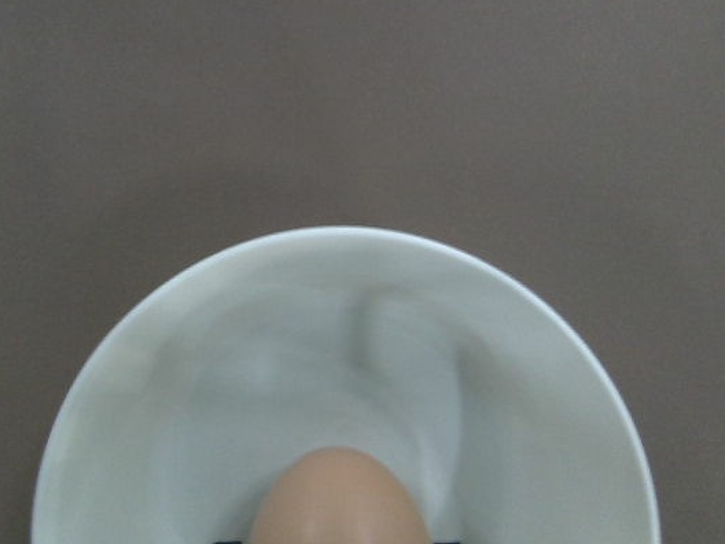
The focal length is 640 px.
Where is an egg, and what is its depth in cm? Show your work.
Position in the image: (337, 504)
Edge pixels: (262, 502), (413, 502)
Apparent span = 413 - 262 = 151 px
True span: about 3.5 cm
Distance = focal length * true span / apparent span = 640 * 3.5 / 151 = 14.8 cm
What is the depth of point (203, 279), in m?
0.128
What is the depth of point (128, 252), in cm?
17.5
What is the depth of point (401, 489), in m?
0.149
